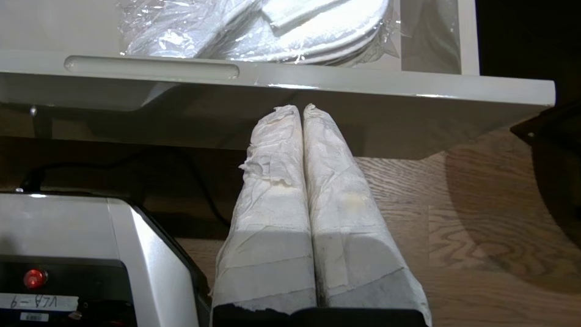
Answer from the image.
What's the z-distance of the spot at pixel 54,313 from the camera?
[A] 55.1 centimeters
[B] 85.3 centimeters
[A]
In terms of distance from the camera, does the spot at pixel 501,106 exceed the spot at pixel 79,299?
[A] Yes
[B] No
[B]
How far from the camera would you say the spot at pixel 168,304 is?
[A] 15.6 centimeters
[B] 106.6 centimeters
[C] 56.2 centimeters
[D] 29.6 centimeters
[C]
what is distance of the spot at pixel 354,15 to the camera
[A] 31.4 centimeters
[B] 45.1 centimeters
[B]
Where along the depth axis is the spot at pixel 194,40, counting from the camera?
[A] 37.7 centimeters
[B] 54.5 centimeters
[A]
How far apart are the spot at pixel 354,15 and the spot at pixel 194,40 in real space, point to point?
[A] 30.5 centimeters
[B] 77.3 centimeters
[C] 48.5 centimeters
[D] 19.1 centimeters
[D]
